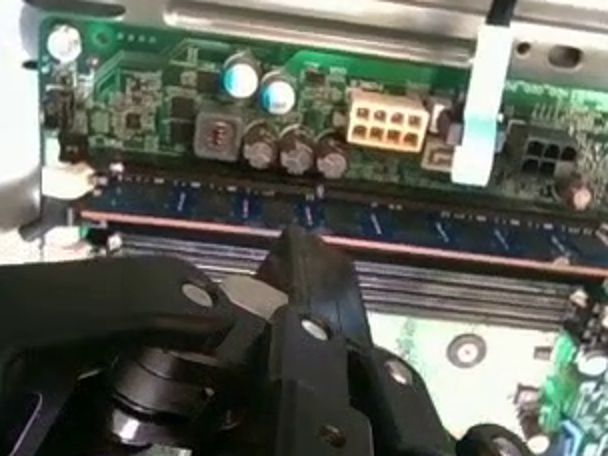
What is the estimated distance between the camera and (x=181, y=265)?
0.382ft

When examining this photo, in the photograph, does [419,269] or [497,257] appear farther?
[419,269]

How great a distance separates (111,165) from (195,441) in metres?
0.106

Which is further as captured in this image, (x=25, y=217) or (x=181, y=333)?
(x=25, y=217)

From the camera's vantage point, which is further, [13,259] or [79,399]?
[13,259]

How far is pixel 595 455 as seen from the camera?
25.2 cm

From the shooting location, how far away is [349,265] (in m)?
0.155

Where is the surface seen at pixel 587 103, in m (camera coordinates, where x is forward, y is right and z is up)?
(0.204, 0.071, 0.031)

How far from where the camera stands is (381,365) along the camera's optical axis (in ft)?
0.405

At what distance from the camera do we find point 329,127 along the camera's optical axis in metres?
0.200

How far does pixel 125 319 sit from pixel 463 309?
141 millimetres

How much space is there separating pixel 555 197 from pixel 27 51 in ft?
0.464

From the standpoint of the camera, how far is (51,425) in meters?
0.096

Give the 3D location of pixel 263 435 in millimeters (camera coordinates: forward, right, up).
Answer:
(90, -5, -24)

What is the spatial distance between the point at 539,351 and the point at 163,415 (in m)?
0.157

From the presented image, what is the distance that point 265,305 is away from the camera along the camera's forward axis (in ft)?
0.428

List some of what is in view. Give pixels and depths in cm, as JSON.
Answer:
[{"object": "ram", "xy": [443, 233], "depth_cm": 18.9}]

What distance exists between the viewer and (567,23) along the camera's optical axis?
0.687ft
